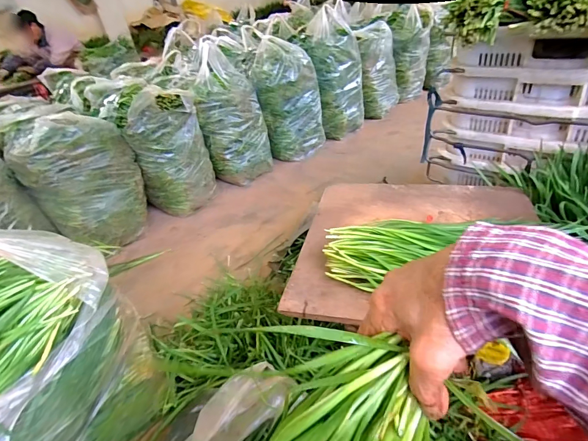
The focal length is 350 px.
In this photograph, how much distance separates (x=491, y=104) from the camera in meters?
0.823

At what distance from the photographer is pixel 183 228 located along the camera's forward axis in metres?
1.469

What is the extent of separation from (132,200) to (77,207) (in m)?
0.198

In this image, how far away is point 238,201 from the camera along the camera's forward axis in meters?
1.565

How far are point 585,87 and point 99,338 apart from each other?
100.1 cm

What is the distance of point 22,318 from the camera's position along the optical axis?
45.8 cm

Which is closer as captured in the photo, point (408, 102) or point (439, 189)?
point (439, 189)

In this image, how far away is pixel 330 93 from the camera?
5.985 ft

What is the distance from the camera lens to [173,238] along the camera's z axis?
143.1 cm

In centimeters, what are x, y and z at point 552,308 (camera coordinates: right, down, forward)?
(11.5, 3.9, 15.5)

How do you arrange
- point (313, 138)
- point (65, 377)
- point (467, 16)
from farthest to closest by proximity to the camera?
point (313, 138), point (467, 16), point (65, 377)

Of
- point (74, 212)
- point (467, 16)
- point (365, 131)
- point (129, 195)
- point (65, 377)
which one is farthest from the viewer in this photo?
point (365, 131)

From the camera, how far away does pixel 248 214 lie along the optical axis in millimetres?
1487

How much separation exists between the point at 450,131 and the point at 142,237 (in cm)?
116.8

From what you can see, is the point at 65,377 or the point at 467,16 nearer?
the point at 65,377

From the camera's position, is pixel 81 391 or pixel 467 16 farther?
pixel 467 16

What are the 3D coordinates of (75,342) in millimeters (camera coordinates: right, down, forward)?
(-305, 170, 489)

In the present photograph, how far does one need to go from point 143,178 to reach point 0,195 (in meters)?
0.441

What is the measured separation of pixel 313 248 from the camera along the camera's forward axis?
67.6 cm

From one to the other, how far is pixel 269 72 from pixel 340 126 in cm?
51.2

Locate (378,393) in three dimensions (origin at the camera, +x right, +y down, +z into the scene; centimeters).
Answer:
(5.4, 11.0, 22.2)

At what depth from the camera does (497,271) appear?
16.9 centimetres

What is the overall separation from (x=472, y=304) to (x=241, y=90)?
1547 millimetres
